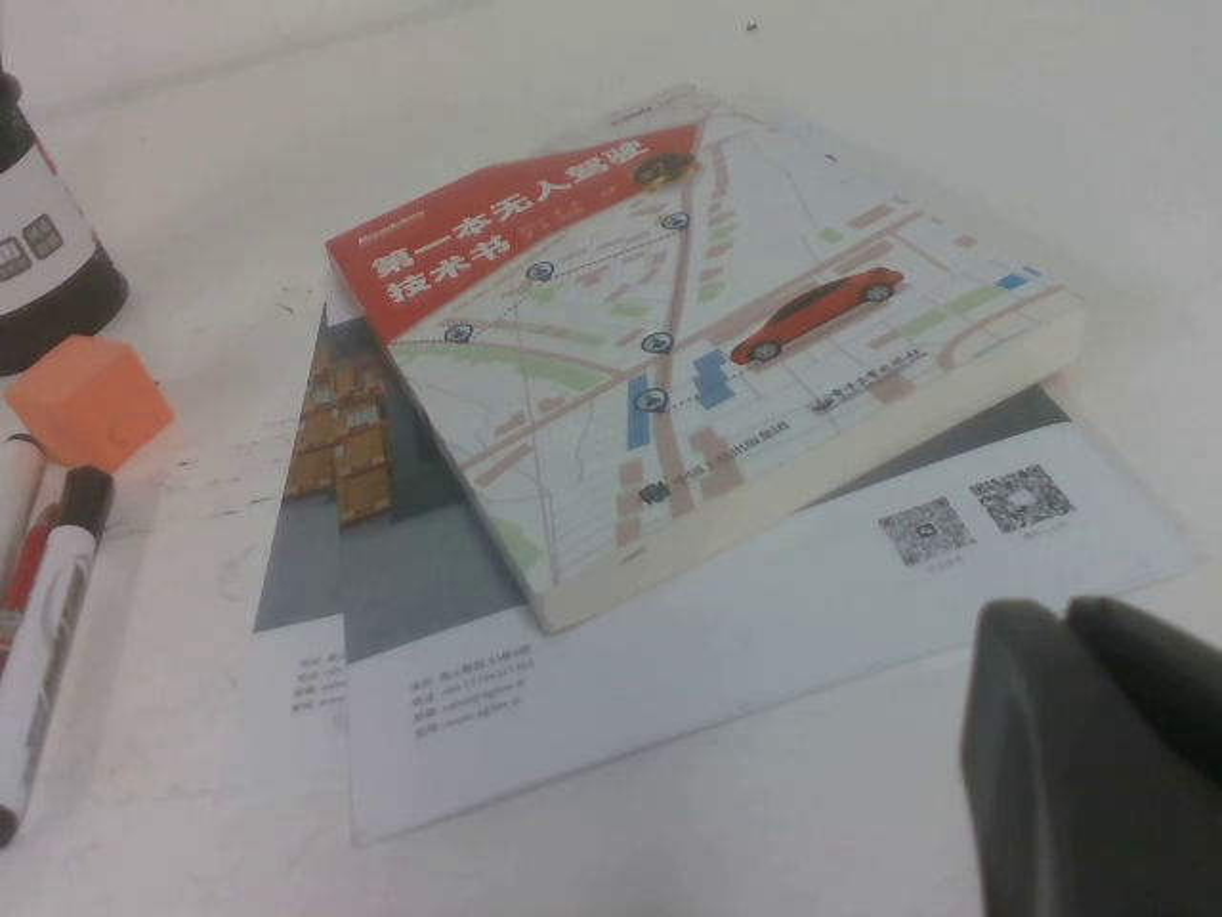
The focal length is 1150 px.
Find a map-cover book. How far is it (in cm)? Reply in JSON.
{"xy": [669, 325], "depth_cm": 39.4}
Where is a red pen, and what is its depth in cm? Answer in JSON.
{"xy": [41, 530], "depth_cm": 40.5}
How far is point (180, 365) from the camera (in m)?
0.494
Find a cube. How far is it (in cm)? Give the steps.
Pixel: (90, 405)
Edge pixels: (42, 445), (140, 361)
Apparent span = sqrt((140 - 42)^2 + (445 - 361)^2) = 129 px
Actual span ≈ 4.7 cm
Depth = focal length * actual span / apparent span = 1150 * 4.7 / 129 = 41.9 cm
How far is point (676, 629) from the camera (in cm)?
30.8
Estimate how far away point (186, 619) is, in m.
0.363
